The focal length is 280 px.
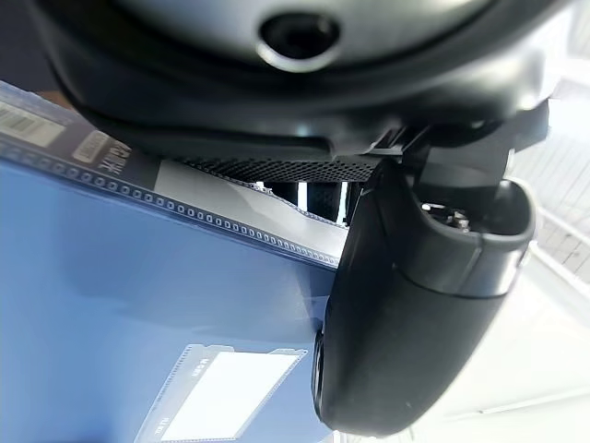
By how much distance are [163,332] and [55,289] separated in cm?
3.7

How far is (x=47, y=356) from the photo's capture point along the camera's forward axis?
10.9cm

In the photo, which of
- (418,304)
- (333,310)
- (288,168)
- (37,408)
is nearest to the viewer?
(418,304)

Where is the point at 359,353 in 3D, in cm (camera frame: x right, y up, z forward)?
(1.3, -3.1, 7.2)

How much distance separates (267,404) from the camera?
13.0 centimetres

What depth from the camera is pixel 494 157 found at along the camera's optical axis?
53 mm

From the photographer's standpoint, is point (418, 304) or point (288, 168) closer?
point (418, 304)

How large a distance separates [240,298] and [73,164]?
0.059m

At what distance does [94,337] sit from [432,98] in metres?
0.132

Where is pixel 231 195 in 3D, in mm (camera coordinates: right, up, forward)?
(-25, 12, 91)

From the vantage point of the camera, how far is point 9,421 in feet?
0.411

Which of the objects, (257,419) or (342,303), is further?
(257,419)

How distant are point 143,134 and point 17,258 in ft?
0.190

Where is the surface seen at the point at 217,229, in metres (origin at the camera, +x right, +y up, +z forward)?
(-0.025, 0.001, 0.076)

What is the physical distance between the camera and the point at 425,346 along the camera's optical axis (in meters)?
0.063

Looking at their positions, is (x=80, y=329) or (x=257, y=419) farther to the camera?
(x=257, y=419)

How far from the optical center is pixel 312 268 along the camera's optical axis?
0.089m

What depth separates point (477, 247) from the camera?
0.049m

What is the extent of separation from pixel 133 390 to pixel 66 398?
3.4 centimetres

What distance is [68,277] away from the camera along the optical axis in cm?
8.7

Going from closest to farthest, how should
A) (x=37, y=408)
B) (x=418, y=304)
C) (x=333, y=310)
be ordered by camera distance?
(x=418, y=304) < (x=333, y=310) < (x=37, y=408)

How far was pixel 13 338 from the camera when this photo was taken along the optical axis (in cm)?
9.9
